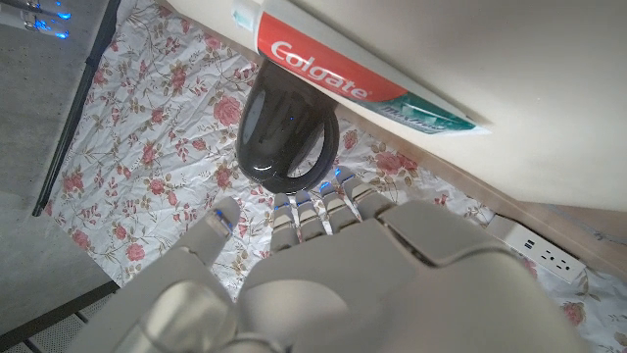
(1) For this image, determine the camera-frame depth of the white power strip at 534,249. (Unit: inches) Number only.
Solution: 17.5
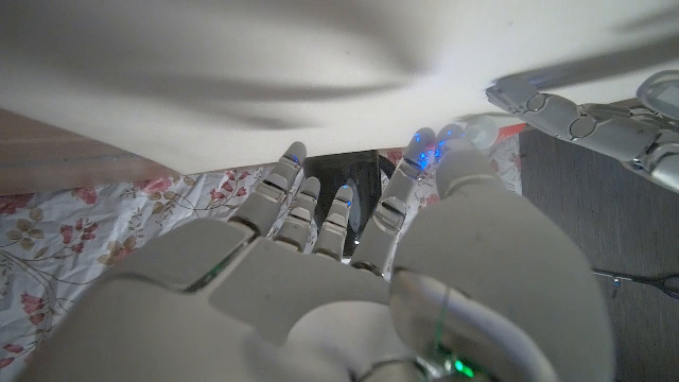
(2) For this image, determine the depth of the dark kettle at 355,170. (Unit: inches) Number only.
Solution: 17.3
